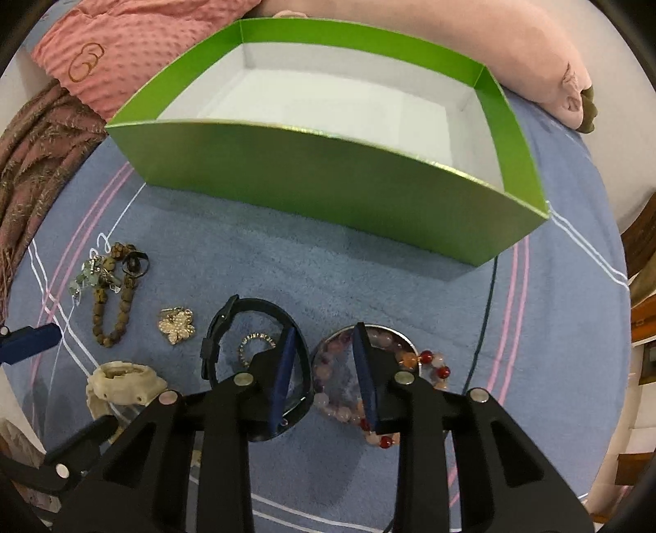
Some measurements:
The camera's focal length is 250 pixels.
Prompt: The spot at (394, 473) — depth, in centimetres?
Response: 11.0 centimetres

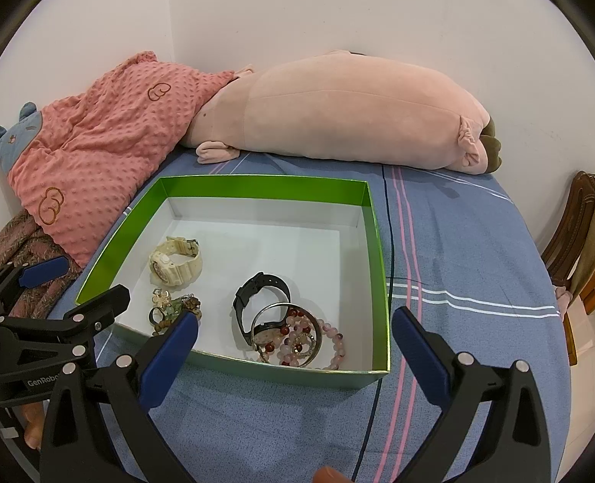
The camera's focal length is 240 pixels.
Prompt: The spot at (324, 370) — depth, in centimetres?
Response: 12.3 centimetres

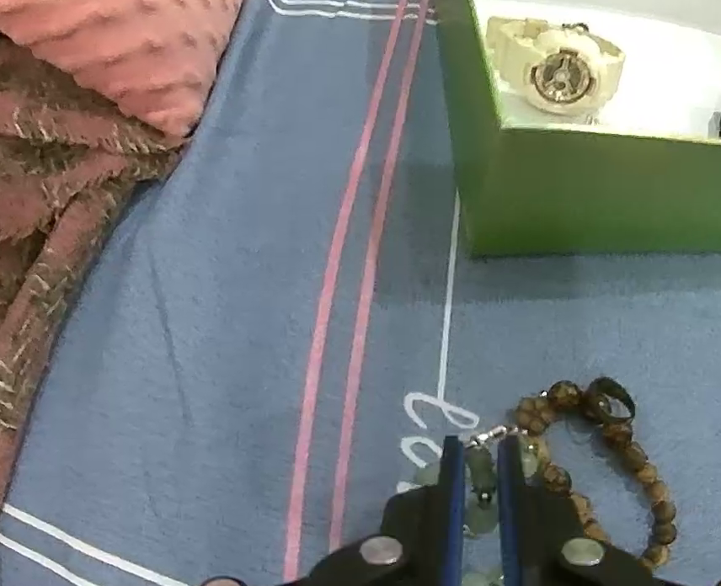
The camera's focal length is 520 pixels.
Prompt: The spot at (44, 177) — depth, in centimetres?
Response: 19.0 centimetres

